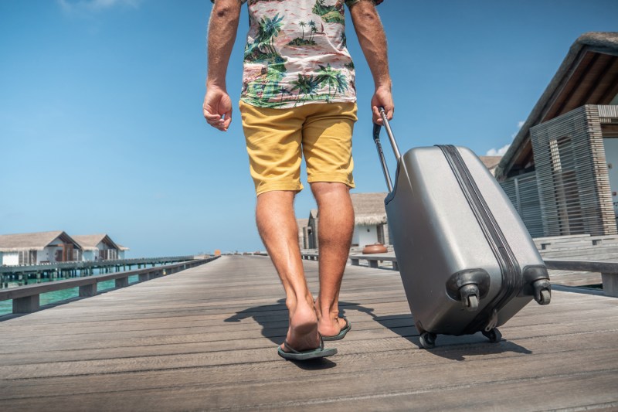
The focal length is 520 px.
<question>Give me the depth of the silver suitcase. Report lengths in centimeters. Digits only.</question>
<answer>156</answer>
<question>From the camera's point of view, is the flip flop sandal at column 306, row 352 or the yellow shorts farther away?</question>
<answer>yellow shorts</answer>
<question>Please report the distance between the lens and the spot at column 323, row 73. Report lengths in centimeters. Digits only.</question>
<answer>198</answer>
